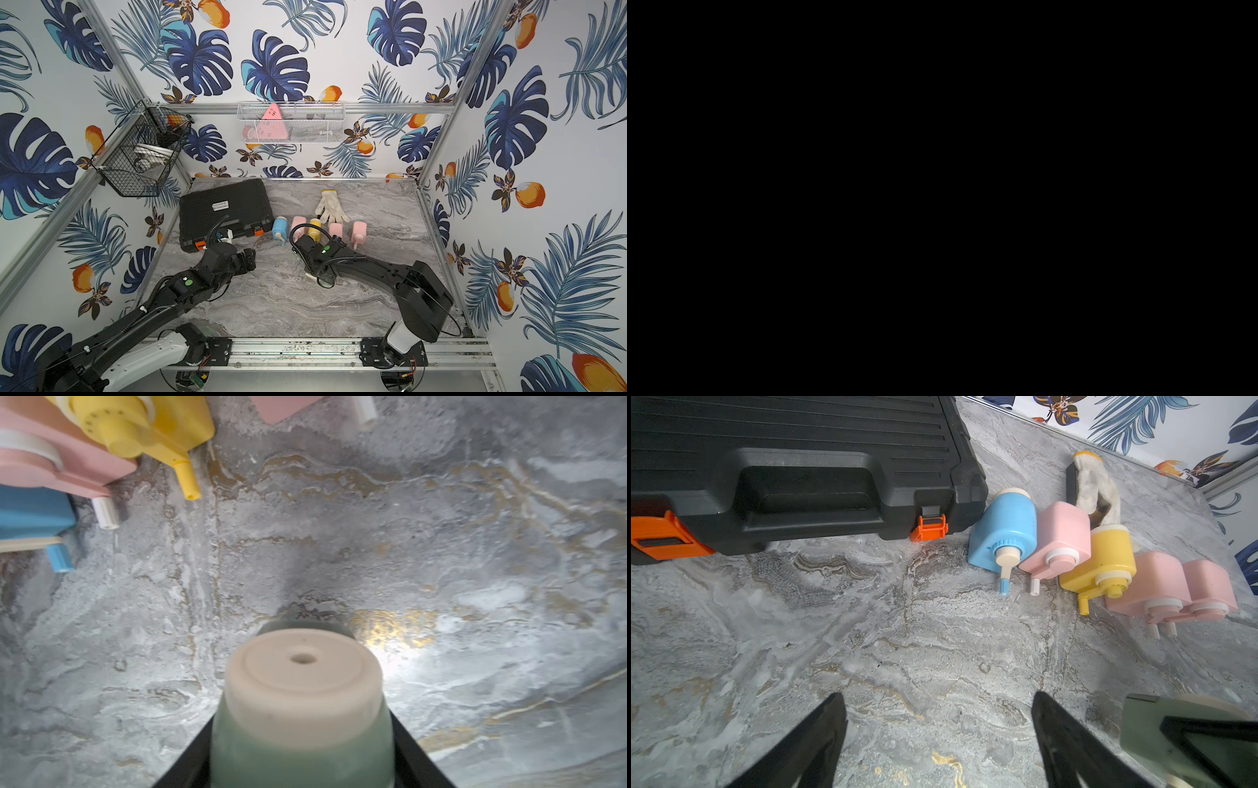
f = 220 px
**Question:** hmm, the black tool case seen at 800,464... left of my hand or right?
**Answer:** I'm going with left.

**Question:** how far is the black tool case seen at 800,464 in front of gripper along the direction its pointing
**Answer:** That'd be 157 mm.

